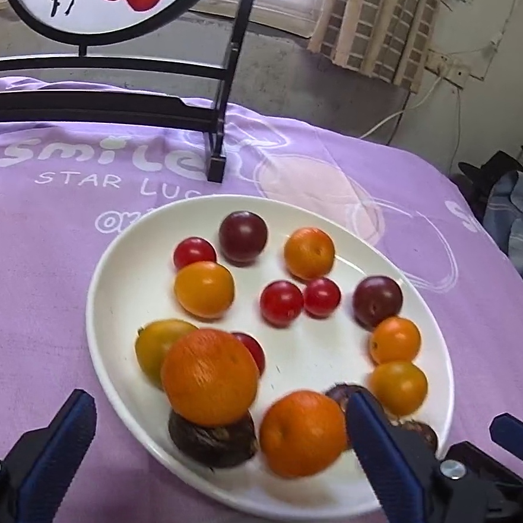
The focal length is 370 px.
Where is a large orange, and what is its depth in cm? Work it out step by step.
Pixel: (210, 373)
Edges: (189, 332), (230, 422)
Size in pixels = sqrt((230 - 189)^2 + (422 - 332)^2) = 99 px
True size: about 4.4 cm
Depth = focal length * true size / size in pixels = 370 * 4.4 / 99 = 16.4 cm
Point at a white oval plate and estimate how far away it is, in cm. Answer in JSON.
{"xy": [312, 354], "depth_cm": 24.4}
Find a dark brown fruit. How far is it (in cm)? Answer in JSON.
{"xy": [230, 446], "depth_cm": 15.9}
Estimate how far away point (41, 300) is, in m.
0.229
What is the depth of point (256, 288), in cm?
27.5
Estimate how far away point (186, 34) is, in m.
0.798
